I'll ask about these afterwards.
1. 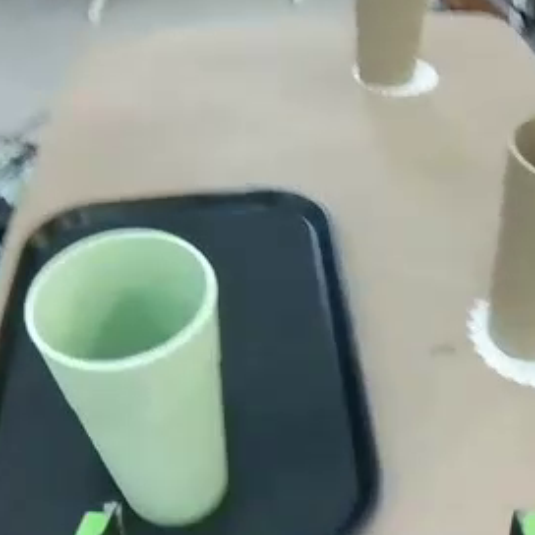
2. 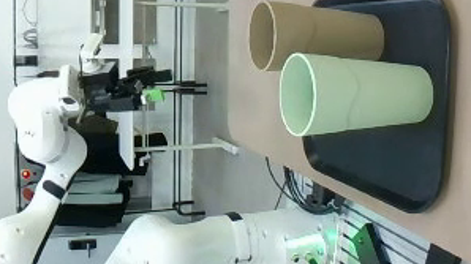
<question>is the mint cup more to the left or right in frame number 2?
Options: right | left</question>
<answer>right</answer>
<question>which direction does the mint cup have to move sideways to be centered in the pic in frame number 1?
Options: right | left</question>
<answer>right</answer>
